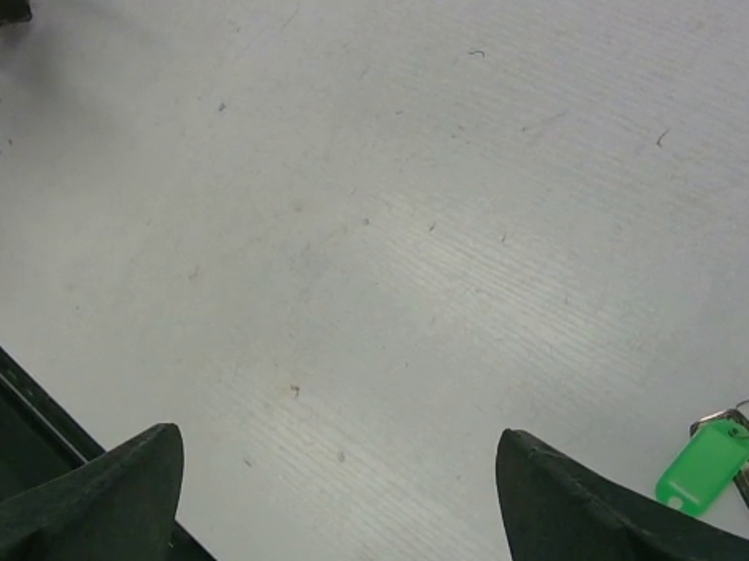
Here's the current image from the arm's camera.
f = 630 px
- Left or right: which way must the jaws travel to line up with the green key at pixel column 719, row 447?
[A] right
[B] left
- [A]
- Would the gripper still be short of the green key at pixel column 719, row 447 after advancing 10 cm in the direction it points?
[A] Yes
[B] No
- [B]
